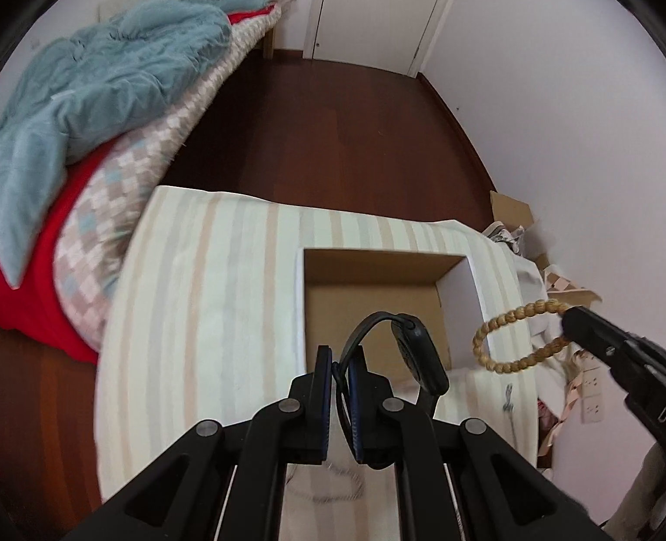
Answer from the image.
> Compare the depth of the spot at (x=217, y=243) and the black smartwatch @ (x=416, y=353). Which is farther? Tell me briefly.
The farther one is the spot at (x=217, y=243).
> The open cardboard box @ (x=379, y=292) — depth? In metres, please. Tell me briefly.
0.303 m, roughly.
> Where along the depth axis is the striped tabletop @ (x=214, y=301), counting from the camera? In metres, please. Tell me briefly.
0.266 m, roughly.
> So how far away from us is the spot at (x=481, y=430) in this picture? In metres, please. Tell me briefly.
Its depth is about 0.061 m.
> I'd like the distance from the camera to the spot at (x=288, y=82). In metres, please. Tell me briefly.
Close to 1.352 m.
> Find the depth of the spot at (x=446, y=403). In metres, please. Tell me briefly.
0.255 m, roughly.
